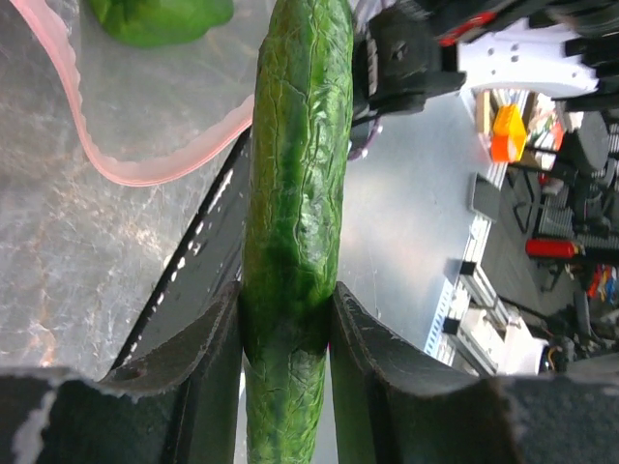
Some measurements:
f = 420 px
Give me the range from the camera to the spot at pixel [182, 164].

About 33.5 centimetres

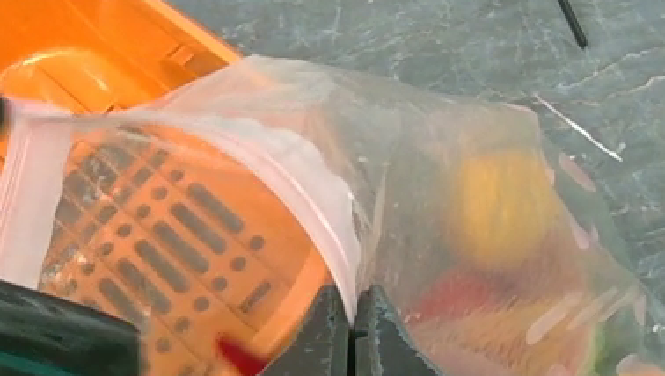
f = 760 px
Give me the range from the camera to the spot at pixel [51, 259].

About 21.0 centimetres

